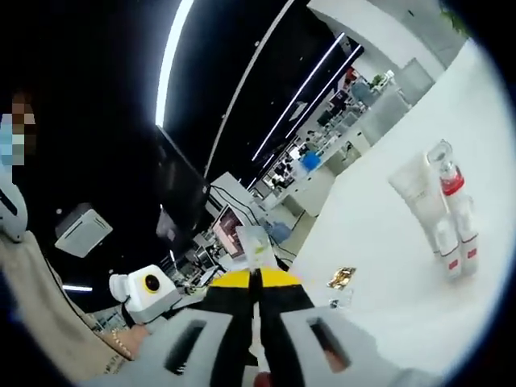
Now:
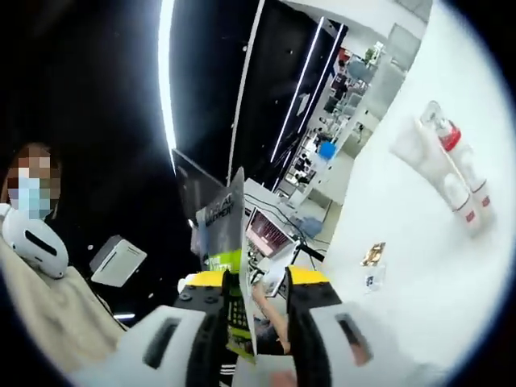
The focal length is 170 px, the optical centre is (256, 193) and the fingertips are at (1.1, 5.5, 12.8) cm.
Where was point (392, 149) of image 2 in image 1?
[389, 178]
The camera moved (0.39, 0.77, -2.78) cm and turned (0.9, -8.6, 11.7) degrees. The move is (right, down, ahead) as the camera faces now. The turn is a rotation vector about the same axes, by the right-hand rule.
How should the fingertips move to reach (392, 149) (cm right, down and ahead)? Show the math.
Same point in image 1: (389, 178)
Lens distortion: noticeable, but triangulation still works here
Without the rotation = (389, 178) rotated by (-0.9, 8.6, -11.7) degrees = (429, 145)
Shift in x = 429 - 392 = 37 px
Pixels from centre = 429 - 256 = 173 px
Depth = (focal length * move right - pixels from centre * move ahead) / shift = (170 * 0.39 - 173 * (-2.78)) / 37 = (66.3 - (-480.94)) / 37 = 547.24 / 37 = 14.8 cm
Right of the camera ≈ 16.0 cm
Down from the camera ≈ -5.1 cm
From the fingertips = (right, down, depth) - fingertips = (16.0, -5.1, 14.8) - (1.1, 5.5, 12.8) = (14.9, -10.6, 2.0) cm
Between the fingers? no
